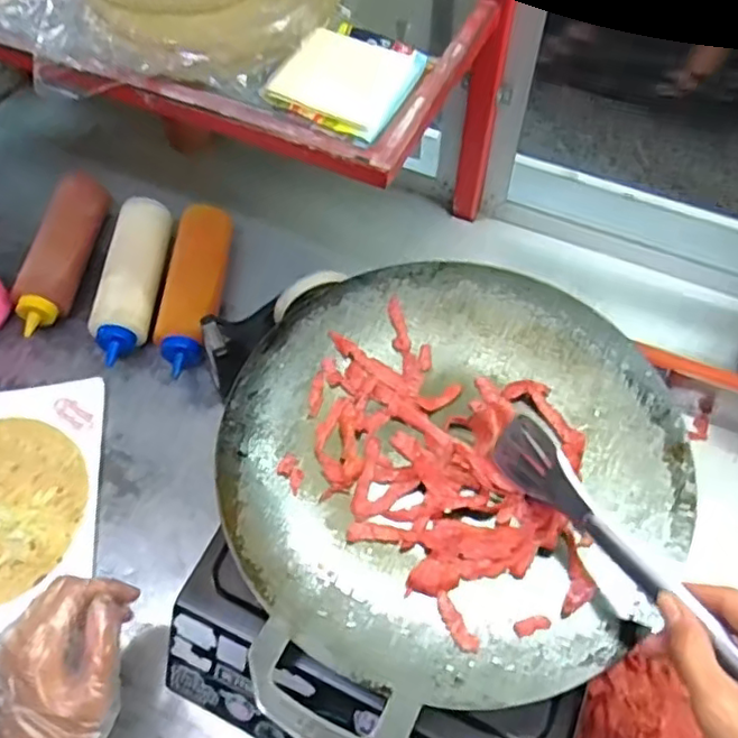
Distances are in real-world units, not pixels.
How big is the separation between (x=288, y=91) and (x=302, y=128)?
0.092 ft

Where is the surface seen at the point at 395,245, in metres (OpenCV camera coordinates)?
(0.033, -0.155, 0.841)

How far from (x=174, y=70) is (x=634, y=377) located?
0.430 meters

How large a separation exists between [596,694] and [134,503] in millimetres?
426

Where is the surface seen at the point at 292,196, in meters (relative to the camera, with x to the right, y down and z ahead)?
(-0.103, -0.231, 0.904)

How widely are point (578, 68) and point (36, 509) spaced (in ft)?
8.119

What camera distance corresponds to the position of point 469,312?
56.0cm

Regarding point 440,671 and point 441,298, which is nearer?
point 440,671

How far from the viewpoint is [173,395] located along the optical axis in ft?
2.275

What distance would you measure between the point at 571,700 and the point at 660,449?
184 millimetres

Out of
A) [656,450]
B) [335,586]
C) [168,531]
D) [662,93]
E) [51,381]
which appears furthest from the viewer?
[662,93]

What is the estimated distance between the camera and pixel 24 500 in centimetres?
63.2

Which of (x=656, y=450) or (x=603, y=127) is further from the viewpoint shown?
(x=603, y=127)

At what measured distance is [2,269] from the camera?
81.4cm

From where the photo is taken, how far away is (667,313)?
2.397ft

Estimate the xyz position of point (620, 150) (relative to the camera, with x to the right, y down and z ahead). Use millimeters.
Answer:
(931, -806, 2499)

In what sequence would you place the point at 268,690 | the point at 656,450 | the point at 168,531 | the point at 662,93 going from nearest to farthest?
1. the point at 268,690
2. the point at 656,450
3. the point at 168,531
4. the point at 662,93

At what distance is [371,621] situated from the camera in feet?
1.424

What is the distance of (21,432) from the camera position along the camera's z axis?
0.670 metres

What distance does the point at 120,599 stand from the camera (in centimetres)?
48.3

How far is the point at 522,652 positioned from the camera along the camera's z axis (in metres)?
0.423

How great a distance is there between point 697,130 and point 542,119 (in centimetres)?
54.4

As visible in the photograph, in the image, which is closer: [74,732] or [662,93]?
[74,732]
